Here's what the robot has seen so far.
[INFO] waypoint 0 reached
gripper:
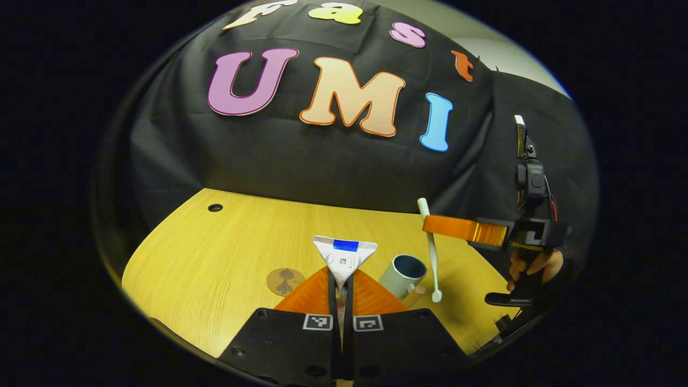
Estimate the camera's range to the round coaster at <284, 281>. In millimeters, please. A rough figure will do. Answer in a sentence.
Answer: From the viewpoint of this photo, the round coaster at <284, 281> is 299 millimetres away.
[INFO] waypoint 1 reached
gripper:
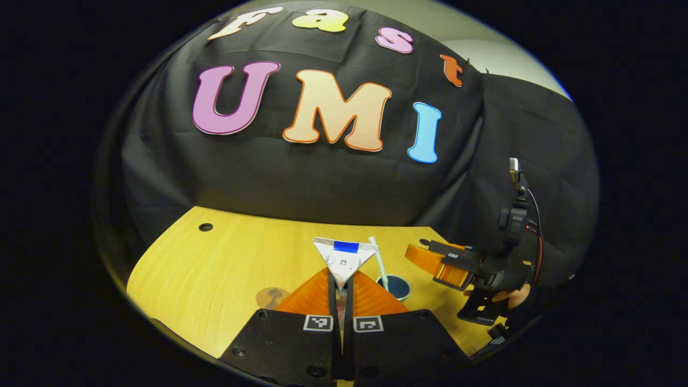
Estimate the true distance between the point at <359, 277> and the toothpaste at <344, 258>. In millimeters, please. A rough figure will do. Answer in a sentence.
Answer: Measured in 3D, the distance from the point at <359, 277> to the toothpaste at <344, 258> is 23 millimetres.
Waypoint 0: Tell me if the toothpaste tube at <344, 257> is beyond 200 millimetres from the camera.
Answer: no
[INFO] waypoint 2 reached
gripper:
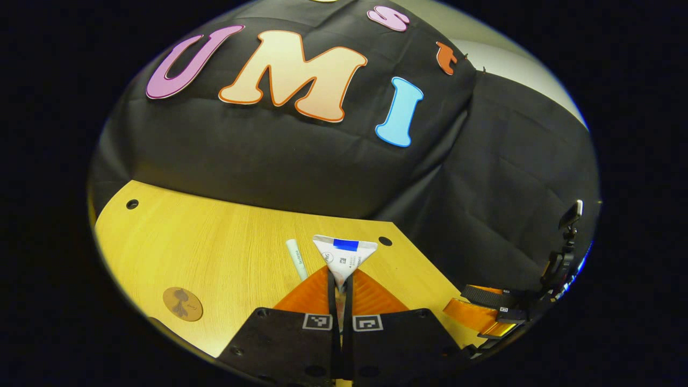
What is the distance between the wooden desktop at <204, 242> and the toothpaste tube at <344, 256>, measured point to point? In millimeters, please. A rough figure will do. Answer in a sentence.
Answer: The wooden desktop at <204, 242> and the toothpaste tube at <344, 256> are 351 millimetres apart.
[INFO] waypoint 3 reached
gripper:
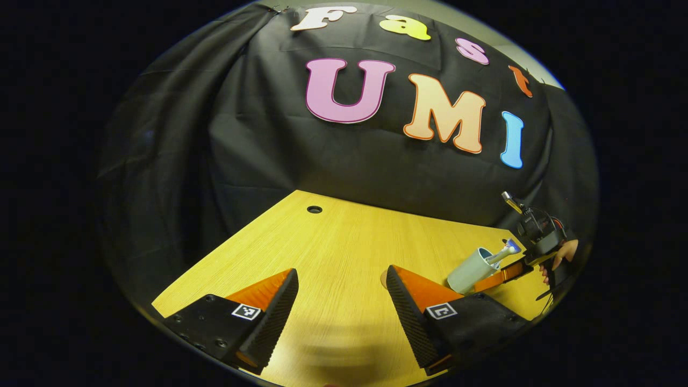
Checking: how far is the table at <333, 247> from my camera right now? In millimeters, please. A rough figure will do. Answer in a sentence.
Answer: The distance between the lens and the table at <333, 247> is 421 millimetres.
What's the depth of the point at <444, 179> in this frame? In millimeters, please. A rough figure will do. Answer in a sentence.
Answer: The picture puts the point at <444, 179> at a depth of 605 millimetres.
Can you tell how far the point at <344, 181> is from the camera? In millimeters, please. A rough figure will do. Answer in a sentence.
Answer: Looking through the camera, the point at <344, 181> is about 679 millimetres away.
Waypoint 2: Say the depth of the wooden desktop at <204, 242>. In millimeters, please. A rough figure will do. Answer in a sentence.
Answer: The wooden desktop at <204, 242> is at a depth of 278 millimetres.
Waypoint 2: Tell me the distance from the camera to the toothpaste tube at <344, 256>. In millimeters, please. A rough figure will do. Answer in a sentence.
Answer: In camera coordinates, the toothpaste tube at <344, 256> has a depth of 131 millimetres.
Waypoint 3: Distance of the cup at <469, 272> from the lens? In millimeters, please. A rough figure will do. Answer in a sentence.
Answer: The depth of the cup at <469, 272> is 255 millimetres.
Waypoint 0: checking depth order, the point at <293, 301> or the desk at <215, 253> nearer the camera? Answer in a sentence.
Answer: When the point at <293, 301> and the desk at <215, 253> are compared by distance to the camera, the closer is the point at <293, 301>.
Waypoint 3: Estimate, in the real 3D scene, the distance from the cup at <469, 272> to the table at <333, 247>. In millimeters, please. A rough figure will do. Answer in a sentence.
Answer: Taking depth into account, the cup at <469, 272> and the table at <333, 247> are 335 millimetres apart.
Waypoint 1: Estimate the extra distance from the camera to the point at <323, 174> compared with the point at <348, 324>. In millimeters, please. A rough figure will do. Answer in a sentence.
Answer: Depth-wise, the point at <323, 174> exceeds the point at <348, 324> by 543 millimetres.
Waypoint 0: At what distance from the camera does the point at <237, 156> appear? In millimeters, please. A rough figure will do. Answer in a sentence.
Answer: The point at <237, 156> is at a depth of 522 millimetres.
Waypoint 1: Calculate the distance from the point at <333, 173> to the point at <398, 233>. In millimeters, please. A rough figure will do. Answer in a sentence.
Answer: Between the point at <333, 173> and the point at <398, 233>, the distance is 417 millimetres.
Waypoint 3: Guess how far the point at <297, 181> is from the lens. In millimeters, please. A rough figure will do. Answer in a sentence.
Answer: The z-distance from the camera to the point at <297, 181> is 704 millimetres.
